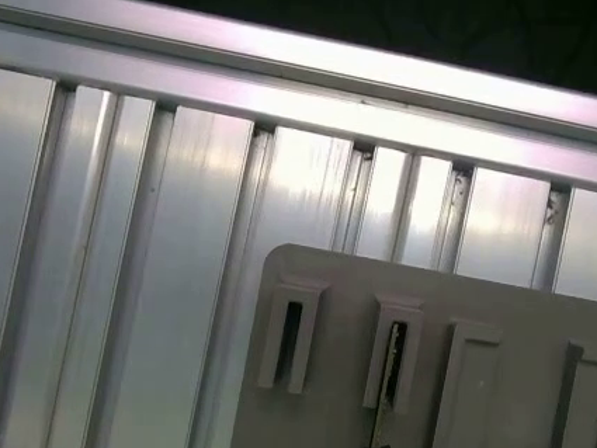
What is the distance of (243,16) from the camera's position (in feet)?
3.566

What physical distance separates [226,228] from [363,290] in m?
0.059

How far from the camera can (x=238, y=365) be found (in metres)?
0.217

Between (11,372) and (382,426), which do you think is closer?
(382,426)

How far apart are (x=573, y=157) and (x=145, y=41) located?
0.176 meters

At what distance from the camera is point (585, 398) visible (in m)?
0.190

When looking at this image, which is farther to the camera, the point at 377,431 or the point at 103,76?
the point at 103,76

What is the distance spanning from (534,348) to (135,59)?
0.191 metres

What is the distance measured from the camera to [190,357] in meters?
0.220

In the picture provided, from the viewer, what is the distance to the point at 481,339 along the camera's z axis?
0.632ft

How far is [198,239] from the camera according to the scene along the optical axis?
0.223 m

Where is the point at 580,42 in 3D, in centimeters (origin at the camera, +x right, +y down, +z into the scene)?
(54.0, -34.8, 102.9)

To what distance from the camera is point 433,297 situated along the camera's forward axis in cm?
20.5

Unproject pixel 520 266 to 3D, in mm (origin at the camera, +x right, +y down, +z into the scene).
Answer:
(87, 16, 211)

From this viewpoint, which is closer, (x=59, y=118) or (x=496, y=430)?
(x=496, y=430)

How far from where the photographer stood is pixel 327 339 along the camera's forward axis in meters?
0.208

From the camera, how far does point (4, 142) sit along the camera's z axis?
0.231 metres

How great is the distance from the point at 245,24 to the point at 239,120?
0.037m

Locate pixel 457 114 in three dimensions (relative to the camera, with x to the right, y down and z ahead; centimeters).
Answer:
(6.4, -4.4, 22.0)

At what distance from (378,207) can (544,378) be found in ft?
0.299

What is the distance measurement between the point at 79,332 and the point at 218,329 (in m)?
0.055
